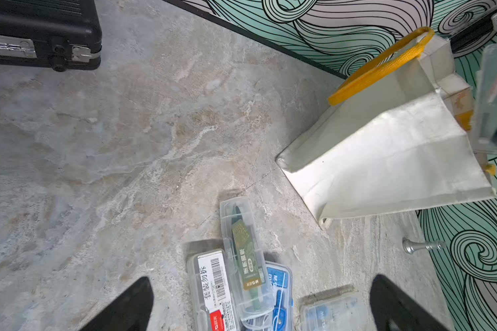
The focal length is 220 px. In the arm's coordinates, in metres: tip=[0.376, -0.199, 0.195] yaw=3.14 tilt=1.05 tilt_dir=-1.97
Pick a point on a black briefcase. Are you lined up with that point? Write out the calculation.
Black briefcase: at (22, 10)
Going straight down, the gripper lands at: (164, 277)
Offset right in the picture ~ -0.165 m
Offset up in the picture ~ 0.195 m
Picture right, in the arm's axes = (cos(yaw), sin(yaw)) = (cos(3.14), sin(3.14)) = (-1.000, 0.002)
Picture up, in the arm's axes = (-sin(yaw), cos(yaw)) = (-0.002, -1.000)
Move = offset right * picture right + offset up * picture up = -0.165 * (-1.000, 0.002) + 0.195 * (-0.002, -1.000) = (0.165, -0.195) m
New position = tip + move = (0.376, -0.199) + (0.165, -0.195) = (0.541, -0.394) m
Distance to move = sqrt(0.165**2 + (-0.195)**2) = 0.255 m
Lined up (within 0.02 m)? 0.255 >= 0.02, so no
